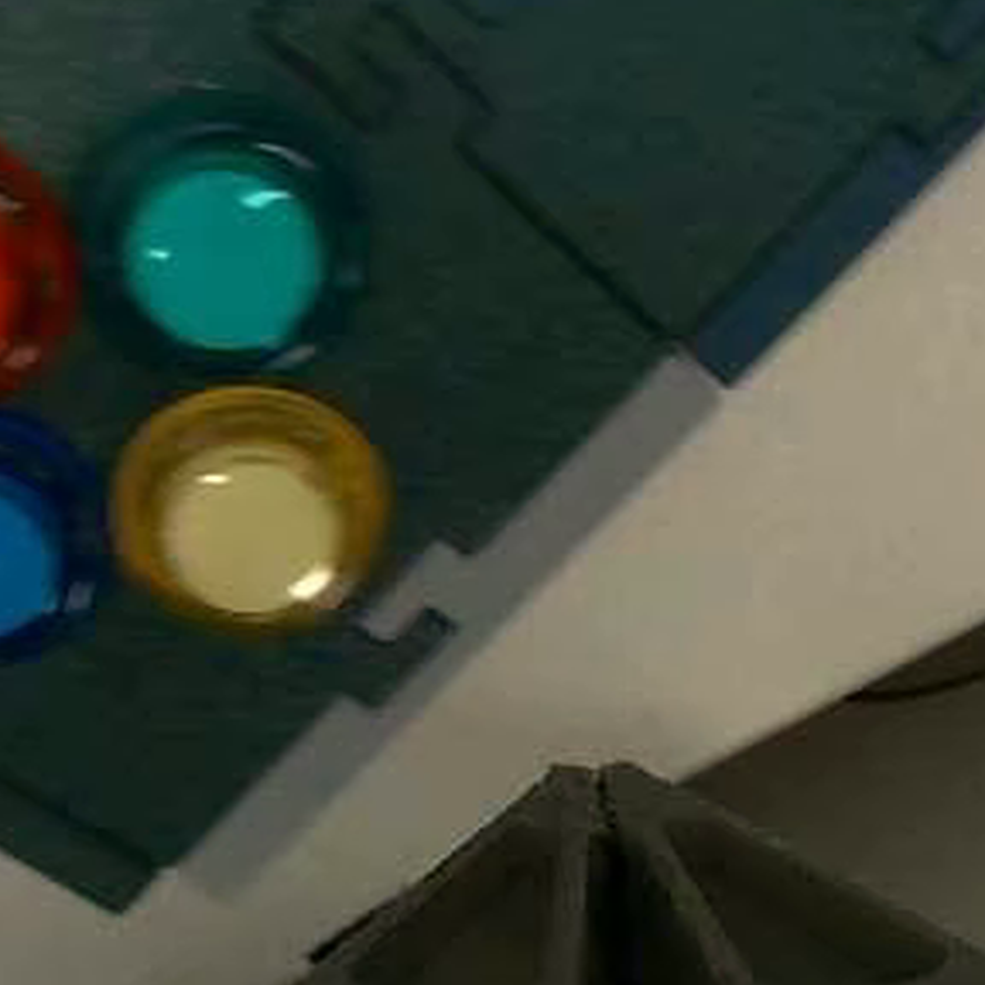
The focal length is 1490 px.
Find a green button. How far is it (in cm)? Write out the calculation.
Position in the image: (220, 230)
Edges: (121, 254), (326, 254)
Apparent span = 326 − 121 = 205 px
Real span ≈ 2.2 cm
Depth = focal length × real span ÷ apparent span = 1490 × 2.2 ÷ 205 = 16.0 cm
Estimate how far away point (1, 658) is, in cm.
18.5
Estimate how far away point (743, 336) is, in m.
0.19
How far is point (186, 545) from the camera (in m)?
0.17
